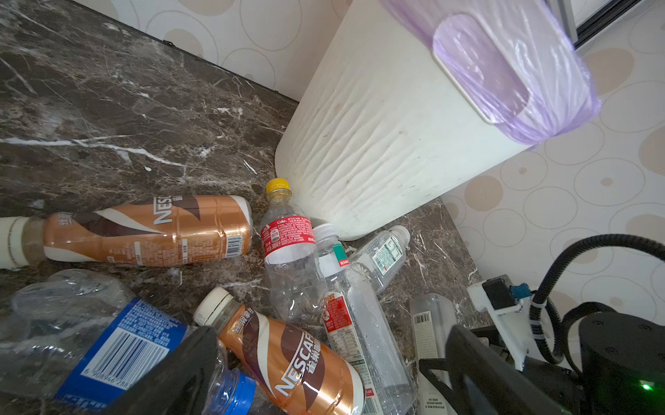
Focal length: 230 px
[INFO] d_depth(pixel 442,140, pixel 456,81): 3.1 cm
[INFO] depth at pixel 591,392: 21.3 cm
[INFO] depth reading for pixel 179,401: 7.7 cm
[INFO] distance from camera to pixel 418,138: 21.7 cm
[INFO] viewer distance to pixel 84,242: 16.7 cm
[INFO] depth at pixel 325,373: 20.1 cm
